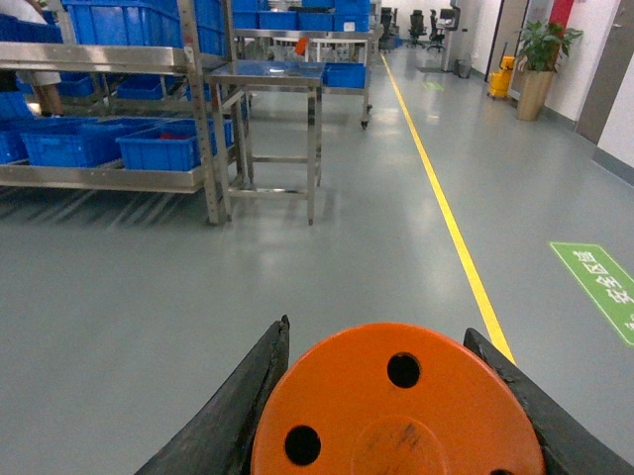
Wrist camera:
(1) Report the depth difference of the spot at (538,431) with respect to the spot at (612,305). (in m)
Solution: -1.663 metres.
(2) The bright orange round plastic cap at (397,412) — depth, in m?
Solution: 0.068 metres.
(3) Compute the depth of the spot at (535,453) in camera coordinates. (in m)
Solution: 0.061 metres.
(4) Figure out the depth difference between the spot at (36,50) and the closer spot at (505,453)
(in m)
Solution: 1.606 metres.
